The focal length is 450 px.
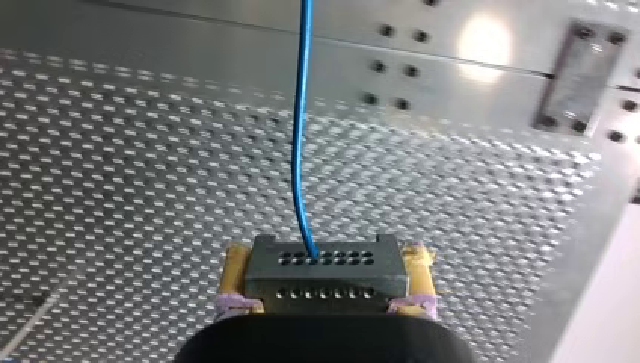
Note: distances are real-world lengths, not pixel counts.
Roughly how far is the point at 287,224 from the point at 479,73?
0.235 m

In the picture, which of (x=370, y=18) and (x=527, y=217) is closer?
(x=370, y=18)

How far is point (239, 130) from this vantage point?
16.97 inches

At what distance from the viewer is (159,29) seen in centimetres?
39.5

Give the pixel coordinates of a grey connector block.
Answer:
(325, 279)

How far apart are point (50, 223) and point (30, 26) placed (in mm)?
192

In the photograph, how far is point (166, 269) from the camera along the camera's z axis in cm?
49.3

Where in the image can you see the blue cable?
[302, 114]

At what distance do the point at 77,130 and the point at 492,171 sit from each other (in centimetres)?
40.1

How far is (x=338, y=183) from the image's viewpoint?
0.454 m

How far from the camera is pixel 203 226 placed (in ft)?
1.549

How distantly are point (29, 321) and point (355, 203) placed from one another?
1.185ft

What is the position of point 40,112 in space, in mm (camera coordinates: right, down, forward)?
(-261, -75, 422)

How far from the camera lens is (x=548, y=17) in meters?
0.394

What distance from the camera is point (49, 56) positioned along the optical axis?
1.319 feet

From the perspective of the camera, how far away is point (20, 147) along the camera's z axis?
1.432ft

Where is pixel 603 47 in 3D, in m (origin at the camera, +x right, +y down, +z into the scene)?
(0.247, -0.129, 0.400)

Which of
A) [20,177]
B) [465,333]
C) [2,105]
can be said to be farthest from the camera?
[465,333]

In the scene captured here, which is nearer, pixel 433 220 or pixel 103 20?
pixel 103 20
